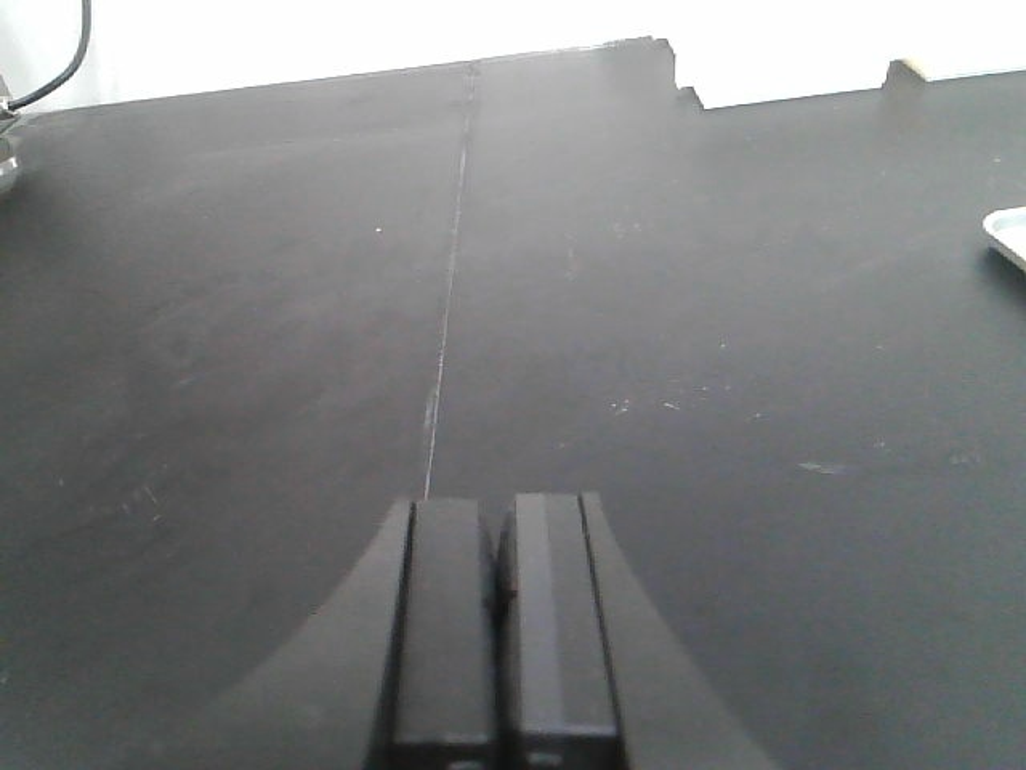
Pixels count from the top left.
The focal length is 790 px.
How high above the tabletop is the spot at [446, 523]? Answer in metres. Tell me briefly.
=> Its height is 0.140 m.
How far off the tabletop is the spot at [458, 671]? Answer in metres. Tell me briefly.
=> It's 0.147 m up.
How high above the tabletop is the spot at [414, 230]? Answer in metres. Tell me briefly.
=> It's 0.000 m up.
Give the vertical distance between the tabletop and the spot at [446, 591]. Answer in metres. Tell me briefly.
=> Its height is 0.144 m.
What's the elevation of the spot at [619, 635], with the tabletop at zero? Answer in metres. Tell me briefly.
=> It's 0.146 m up.
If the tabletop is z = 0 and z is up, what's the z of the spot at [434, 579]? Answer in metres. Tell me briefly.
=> Its height is 0.144 m.
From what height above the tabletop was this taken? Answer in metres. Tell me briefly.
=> The camera is at 0.220 m.
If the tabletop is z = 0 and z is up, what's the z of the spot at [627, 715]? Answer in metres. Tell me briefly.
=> Its height is 0.150 m.
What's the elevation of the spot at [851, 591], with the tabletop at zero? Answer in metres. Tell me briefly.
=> It's 0.000 m up.
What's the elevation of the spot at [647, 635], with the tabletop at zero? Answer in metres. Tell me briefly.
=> Its height is 0.146 m.
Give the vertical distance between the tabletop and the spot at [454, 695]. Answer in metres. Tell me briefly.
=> Its height is 0.148 m.
